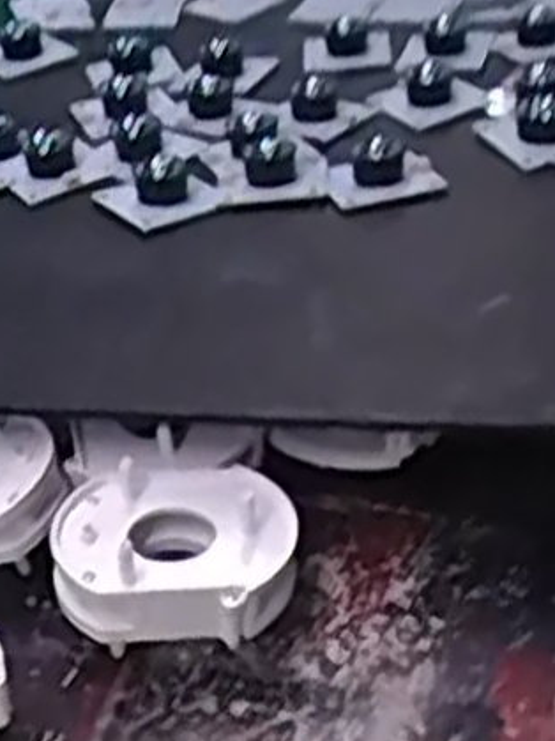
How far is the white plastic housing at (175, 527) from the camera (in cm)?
42.2
